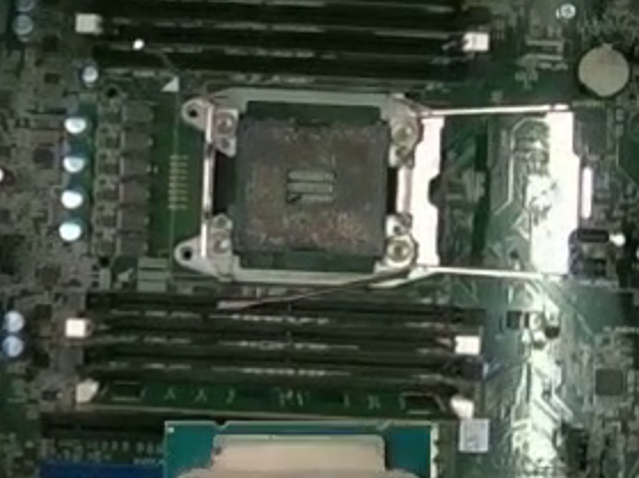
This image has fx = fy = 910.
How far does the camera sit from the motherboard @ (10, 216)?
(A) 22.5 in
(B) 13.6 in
B
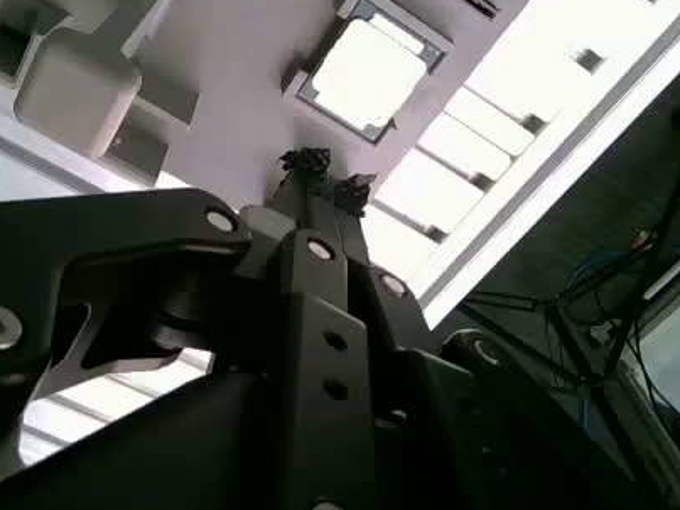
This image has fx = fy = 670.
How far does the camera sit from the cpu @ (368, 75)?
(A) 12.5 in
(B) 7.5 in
A
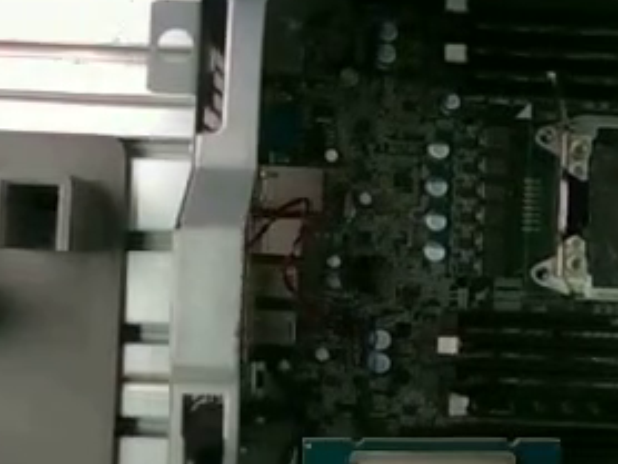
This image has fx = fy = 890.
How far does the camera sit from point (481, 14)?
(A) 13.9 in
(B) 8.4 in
A
